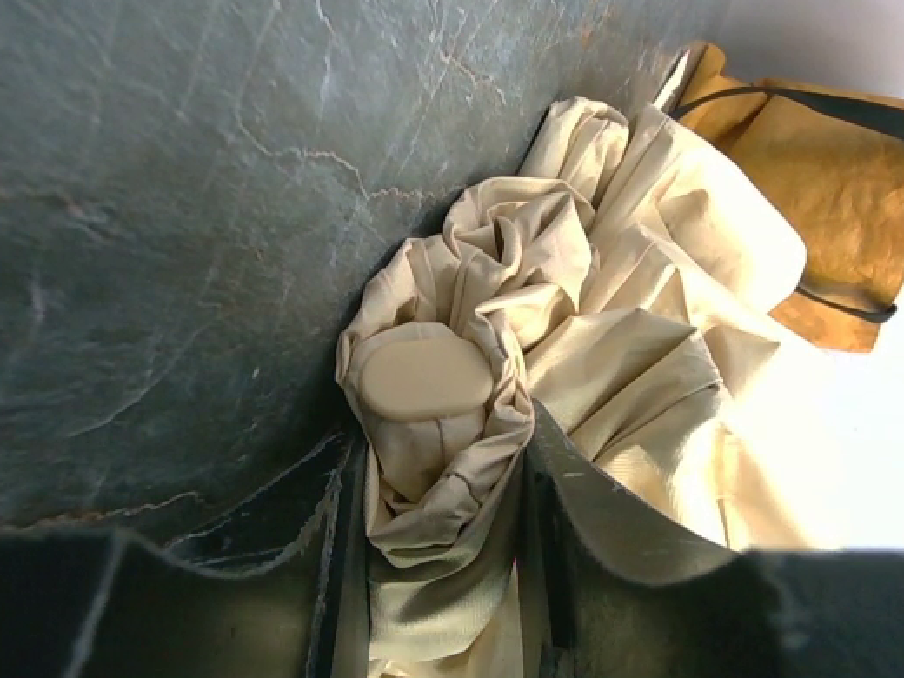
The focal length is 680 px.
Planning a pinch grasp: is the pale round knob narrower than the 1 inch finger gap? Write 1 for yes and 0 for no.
1

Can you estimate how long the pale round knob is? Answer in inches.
0.9 inches.

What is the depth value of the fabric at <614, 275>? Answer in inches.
6.3 inches.

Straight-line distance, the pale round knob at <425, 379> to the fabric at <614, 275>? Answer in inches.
2.6 inches.

